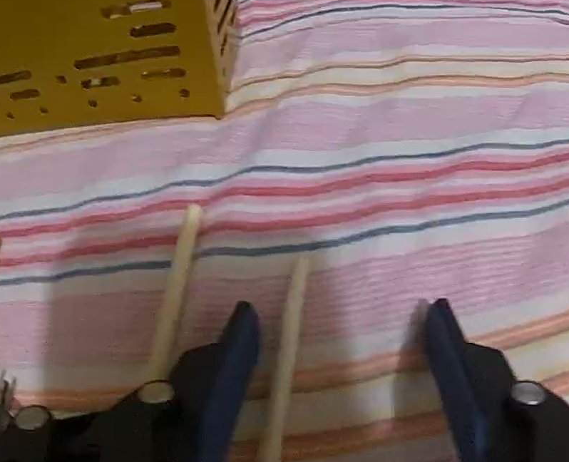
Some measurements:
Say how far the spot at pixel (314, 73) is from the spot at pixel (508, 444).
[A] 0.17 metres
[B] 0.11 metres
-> [A] 0.17 metres
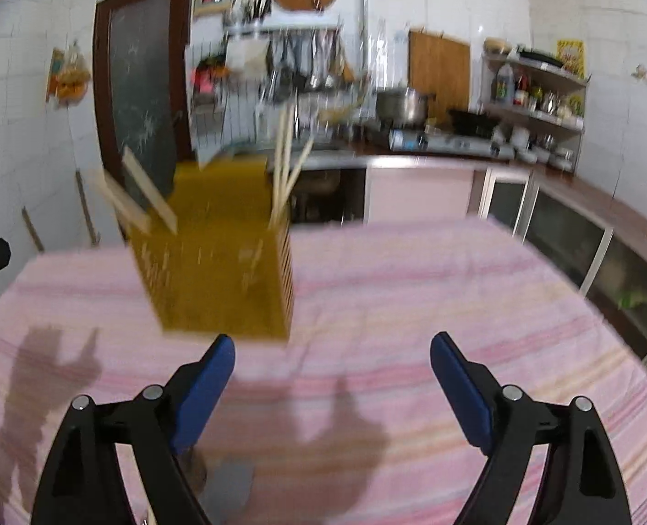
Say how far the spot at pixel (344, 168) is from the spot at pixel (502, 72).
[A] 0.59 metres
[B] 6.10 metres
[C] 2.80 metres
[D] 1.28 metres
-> [D] 1.28 metres
